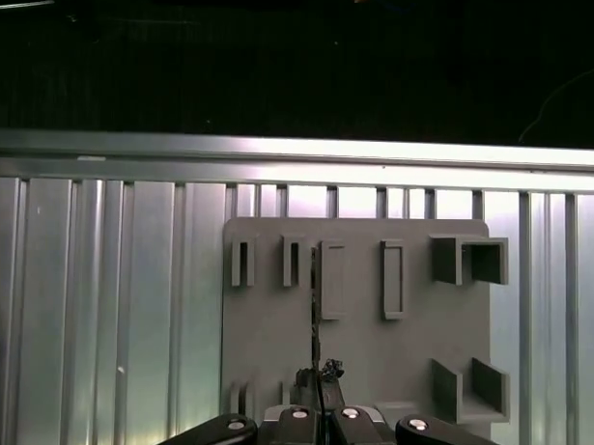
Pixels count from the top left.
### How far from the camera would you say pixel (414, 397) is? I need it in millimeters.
292 mm

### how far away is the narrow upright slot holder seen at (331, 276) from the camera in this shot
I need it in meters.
0.283 m

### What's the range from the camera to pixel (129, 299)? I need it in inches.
11.3 in

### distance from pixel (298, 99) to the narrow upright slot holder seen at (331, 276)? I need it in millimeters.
887 mm

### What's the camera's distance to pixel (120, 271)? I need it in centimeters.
28.8 cm

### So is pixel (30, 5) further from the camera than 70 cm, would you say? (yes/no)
yes

